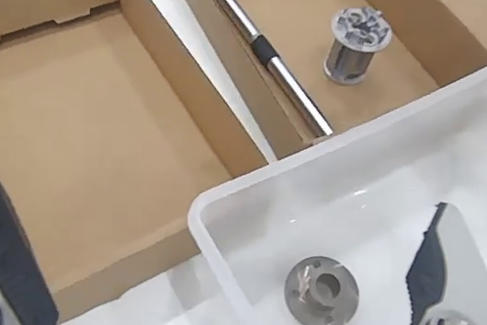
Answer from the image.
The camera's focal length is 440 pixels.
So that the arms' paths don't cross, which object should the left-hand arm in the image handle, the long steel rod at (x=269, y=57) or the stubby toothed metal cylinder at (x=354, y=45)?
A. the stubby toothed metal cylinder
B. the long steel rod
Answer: B
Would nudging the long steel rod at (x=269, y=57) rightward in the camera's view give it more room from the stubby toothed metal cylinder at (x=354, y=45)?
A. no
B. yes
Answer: A
